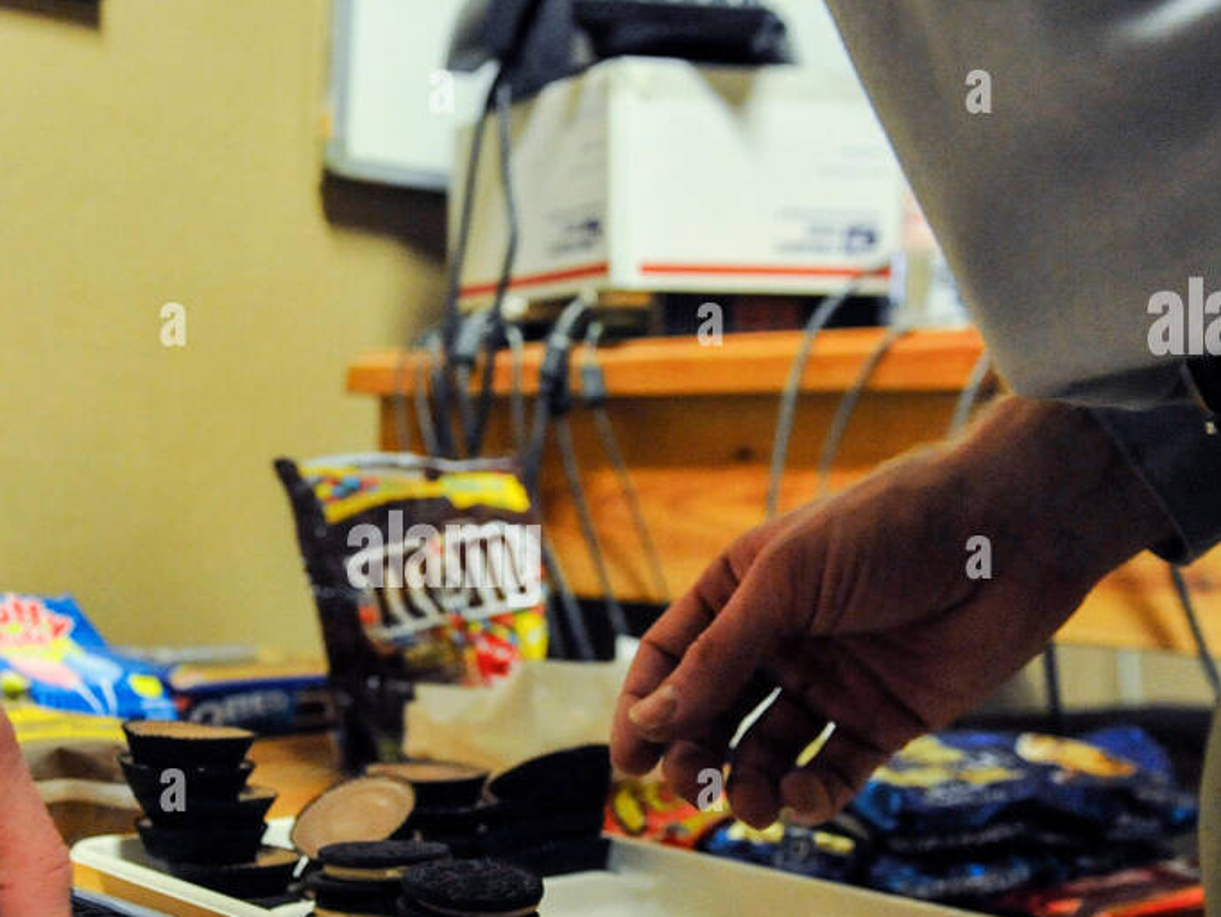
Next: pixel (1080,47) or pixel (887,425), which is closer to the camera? pixel (1080,47)
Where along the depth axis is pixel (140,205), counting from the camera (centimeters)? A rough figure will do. 140 cm
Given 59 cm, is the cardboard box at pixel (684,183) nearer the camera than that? no
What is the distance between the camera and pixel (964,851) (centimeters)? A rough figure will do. 84 cm
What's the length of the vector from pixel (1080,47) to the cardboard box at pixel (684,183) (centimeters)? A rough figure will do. 80 cm
